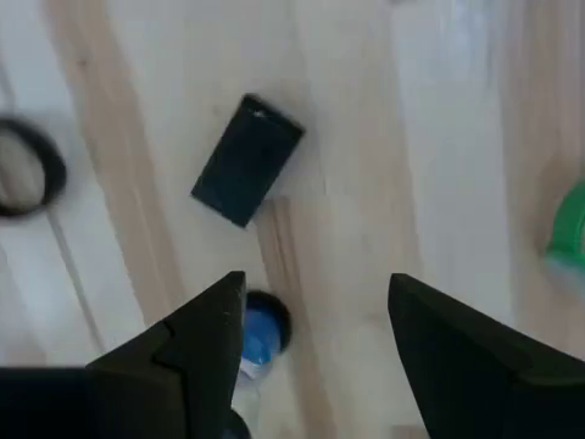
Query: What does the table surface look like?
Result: It's pale wood with long stripes in lighter and darker tan shades.
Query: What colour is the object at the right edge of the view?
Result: Green
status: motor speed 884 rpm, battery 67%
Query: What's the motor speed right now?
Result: 884 rpm
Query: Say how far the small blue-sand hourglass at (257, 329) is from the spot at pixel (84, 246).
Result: ~12 cm
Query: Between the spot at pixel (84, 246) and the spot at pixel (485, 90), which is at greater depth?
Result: the spot at pixel (84, 246)
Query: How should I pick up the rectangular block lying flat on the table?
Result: Turn the gripper to line up with its long sides, then close gently across its narrow width.
